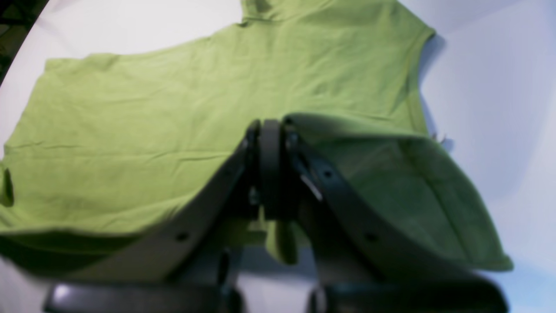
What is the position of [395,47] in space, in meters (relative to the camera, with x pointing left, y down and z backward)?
(-0.121, -0.114, -0.248)

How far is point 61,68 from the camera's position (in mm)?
415

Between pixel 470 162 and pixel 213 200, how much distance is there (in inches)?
8.39

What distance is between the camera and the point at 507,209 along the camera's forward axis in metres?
0.175

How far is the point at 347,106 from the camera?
237mm

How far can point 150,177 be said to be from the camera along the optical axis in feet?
0.901

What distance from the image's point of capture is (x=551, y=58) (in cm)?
20.3

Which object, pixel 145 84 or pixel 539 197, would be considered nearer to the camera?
pixel 539 197

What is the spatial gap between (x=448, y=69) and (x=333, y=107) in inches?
4.37

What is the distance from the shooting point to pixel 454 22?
0.789 ft

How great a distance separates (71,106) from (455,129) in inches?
19.80

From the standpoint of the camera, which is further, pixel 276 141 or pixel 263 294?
pixel 263 294

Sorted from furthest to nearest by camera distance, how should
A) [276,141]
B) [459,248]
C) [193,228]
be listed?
[459,248], [276,141], [193,228]

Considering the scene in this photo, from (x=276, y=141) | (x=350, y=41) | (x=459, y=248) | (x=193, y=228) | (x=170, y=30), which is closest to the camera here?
(x=193, y=228)

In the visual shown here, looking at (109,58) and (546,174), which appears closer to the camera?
(546,174)

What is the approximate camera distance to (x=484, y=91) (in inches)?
8.14

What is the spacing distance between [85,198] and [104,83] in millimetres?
184

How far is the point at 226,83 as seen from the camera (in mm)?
294

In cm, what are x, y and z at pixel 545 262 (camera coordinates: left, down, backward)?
(-18.3, 7.2, -15.9)

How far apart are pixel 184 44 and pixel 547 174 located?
1.369 feet

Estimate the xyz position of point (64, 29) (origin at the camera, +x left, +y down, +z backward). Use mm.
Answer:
(430, -254, -469)

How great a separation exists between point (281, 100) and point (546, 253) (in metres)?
0.246

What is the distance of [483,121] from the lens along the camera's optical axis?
0.199 meters
